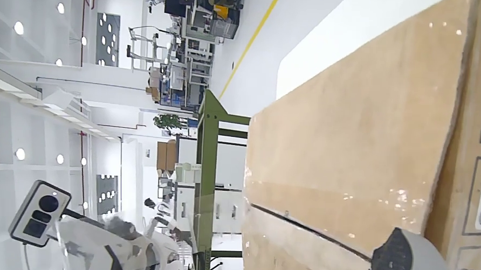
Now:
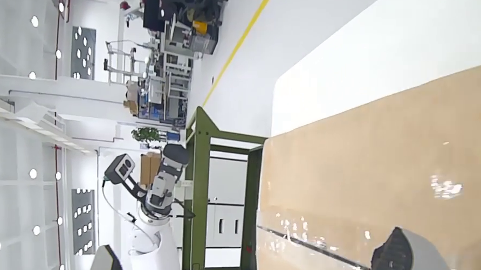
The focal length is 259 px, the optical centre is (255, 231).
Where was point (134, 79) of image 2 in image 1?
[156, 65]
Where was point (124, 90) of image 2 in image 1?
[146, 77]
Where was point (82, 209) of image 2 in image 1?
[106, 195]
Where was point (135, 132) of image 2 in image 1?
[156, 119]
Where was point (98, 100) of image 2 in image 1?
[122, 87]
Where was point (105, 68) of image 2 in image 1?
[129, 55]
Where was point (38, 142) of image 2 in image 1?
[64, 128]
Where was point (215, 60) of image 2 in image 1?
[235, 44]
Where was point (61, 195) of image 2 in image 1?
[86, 181]
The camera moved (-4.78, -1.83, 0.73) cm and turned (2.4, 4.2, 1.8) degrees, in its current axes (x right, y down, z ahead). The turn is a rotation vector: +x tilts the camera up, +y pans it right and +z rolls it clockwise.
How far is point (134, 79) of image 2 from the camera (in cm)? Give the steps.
In image 1: (156, 65)
Lens distortion: too large to triangulate
Depth ≈ 523.1 cm
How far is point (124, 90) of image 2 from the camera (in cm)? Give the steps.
In image 1: (146, 77)
Lens distortion: small
Without the rotation = (146, 77) rotated by (-2.4, -4.2, -1.8) degrees = (121, 90)
Disparity in x = 121 − 124 = -3 px, too small to triangulate
Depth ≈ 528.8 cm
